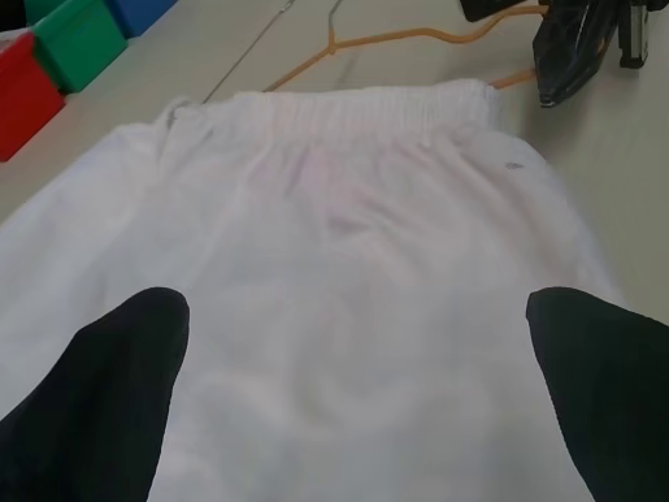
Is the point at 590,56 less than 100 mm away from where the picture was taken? no
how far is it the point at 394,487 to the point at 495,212 134 mm
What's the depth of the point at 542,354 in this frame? 96 mm
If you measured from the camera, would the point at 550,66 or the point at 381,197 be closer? the point at 550,66
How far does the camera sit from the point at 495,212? 244 mm
